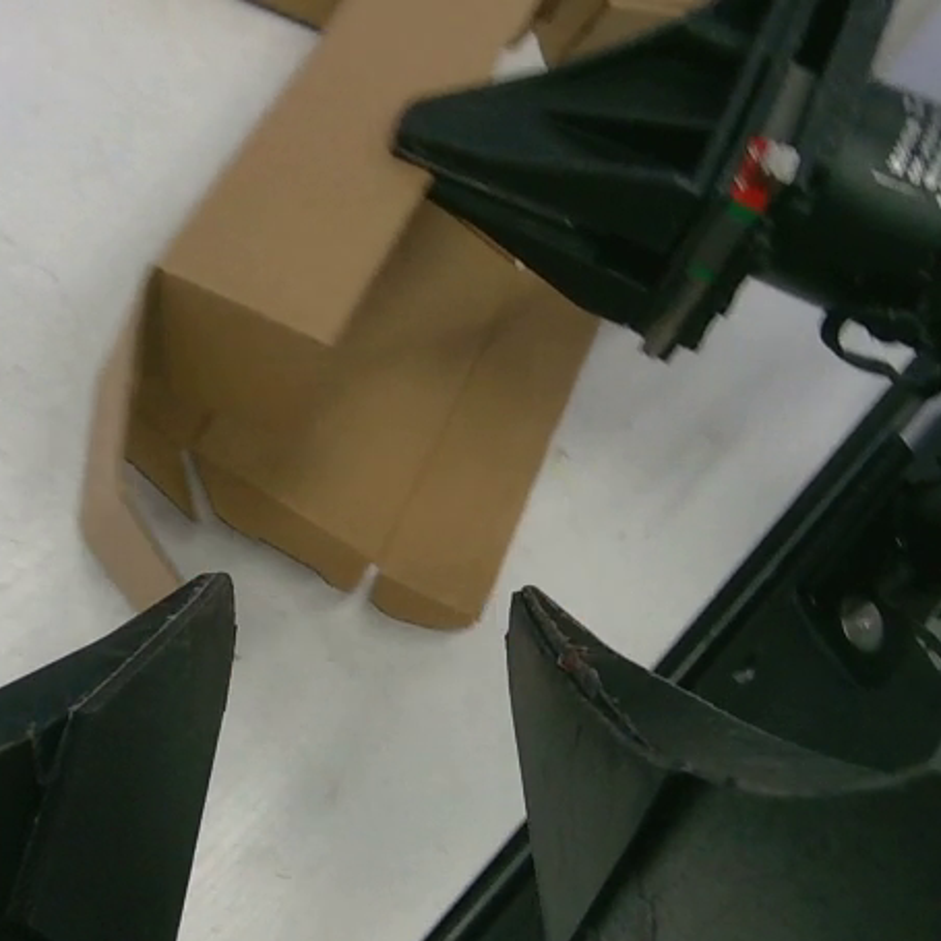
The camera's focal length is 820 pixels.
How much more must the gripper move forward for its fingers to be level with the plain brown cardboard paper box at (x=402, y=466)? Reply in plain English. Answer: The axial distance from the jaws to the plain brown cardboard paper box at (x=402, y=466) is 15.7 cm.
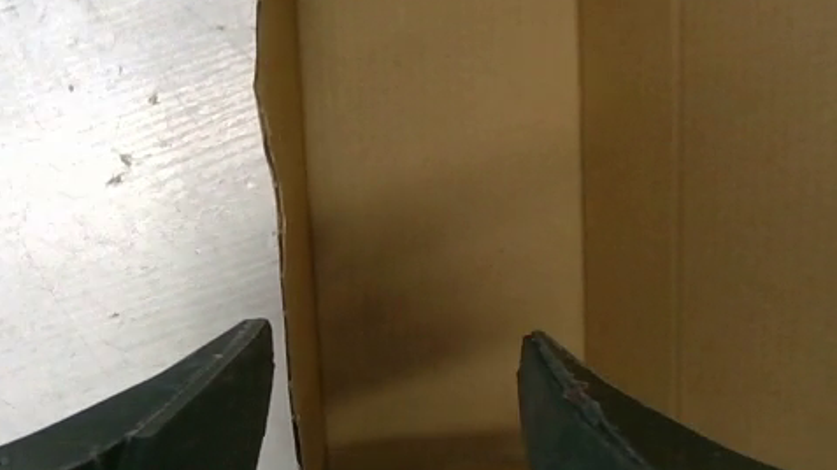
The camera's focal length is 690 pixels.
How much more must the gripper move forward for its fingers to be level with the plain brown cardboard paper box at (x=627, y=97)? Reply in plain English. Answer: The axial distance from the jaws to the plain brown cardboard paper box at (x=627, y=97) is 7.8 cm.
